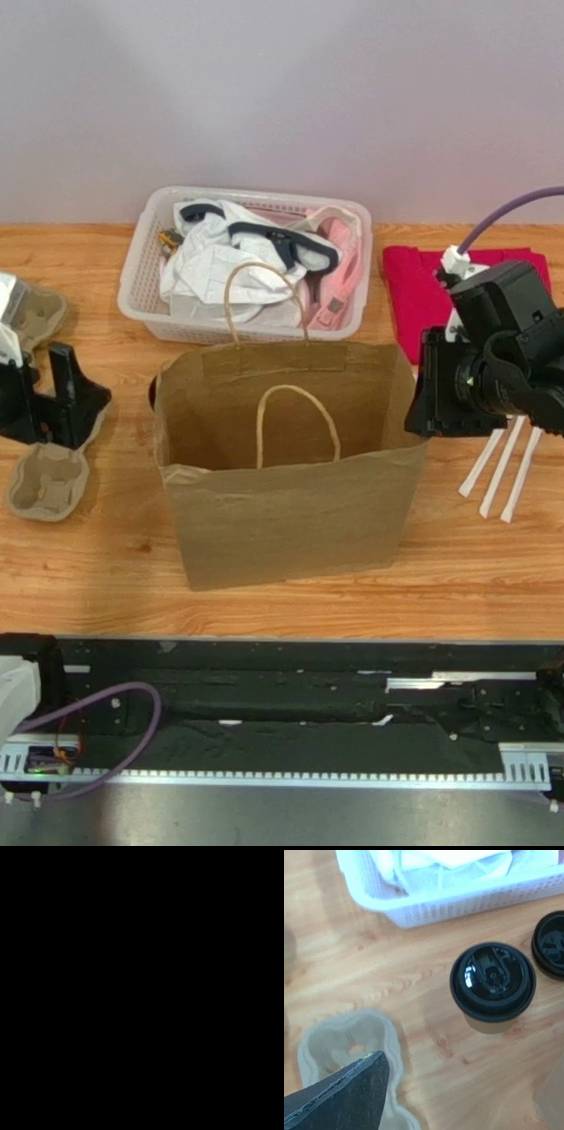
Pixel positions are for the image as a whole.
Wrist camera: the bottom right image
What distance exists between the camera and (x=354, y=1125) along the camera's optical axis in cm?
12.0

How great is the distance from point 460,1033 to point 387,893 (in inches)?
8.40

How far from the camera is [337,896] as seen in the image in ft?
1.995

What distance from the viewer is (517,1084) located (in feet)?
1.551

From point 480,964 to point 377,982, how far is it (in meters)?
0.167

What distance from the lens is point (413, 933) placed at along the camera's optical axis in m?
0.571

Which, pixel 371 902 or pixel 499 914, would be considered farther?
pixel 499 914

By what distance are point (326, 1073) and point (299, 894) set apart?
0.872 ft

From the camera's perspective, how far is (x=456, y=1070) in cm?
48.8

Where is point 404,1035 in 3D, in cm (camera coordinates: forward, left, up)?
(51.4, 2.1, -5.4)

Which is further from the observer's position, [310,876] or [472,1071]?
[310,876]

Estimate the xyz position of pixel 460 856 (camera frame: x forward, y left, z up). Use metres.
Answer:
(0.521, -0.047, 0.162)

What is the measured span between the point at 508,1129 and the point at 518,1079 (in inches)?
2.25

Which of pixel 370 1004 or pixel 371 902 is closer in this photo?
pixel 371 902

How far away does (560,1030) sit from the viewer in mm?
492

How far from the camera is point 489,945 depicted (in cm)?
42.9

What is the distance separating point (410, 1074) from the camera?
1.616ft
